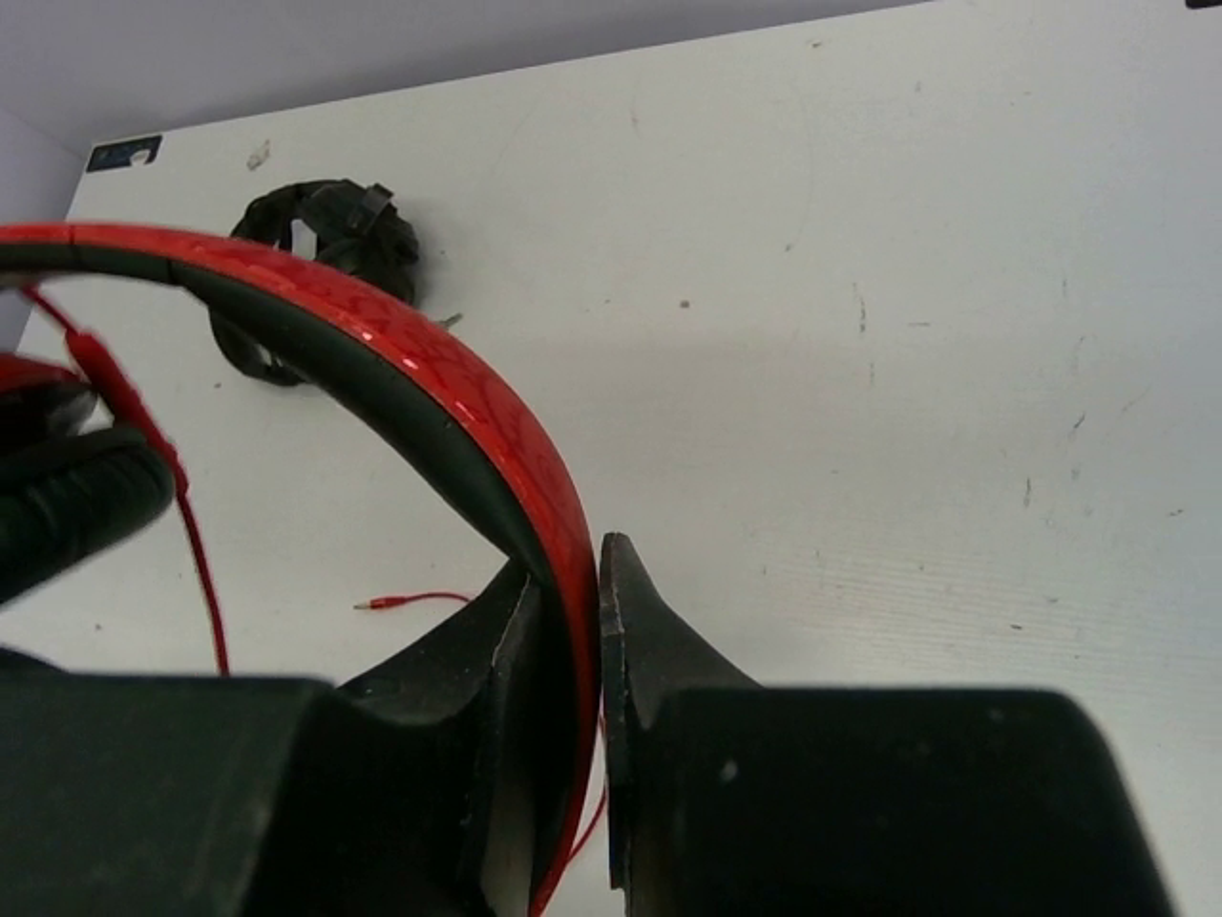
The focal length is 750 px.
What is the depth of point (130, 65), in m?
0.687
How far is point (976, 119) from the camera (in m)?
0.450
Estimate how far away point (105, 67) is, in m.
0.694
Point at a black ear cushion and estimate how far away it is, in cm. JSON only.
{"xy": [86, 491], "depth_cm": 13.0}
